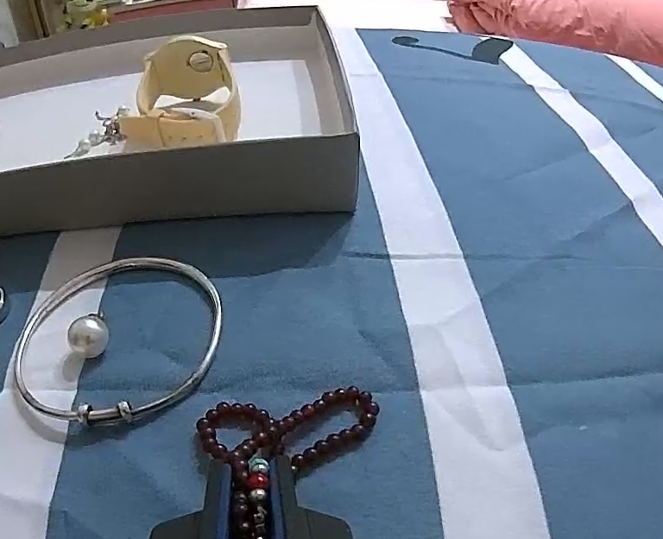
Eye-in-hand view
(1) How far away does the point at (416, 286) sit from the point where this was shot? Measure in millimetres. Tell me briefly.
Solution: 182 mm, roughly.
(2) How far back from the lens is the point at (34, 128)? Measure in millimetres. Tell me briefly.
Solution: Roughly 281 mm from the viewpoint.
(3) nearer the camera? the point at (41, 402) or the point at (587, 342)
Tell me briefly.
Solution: Should be the point at (41, 402).
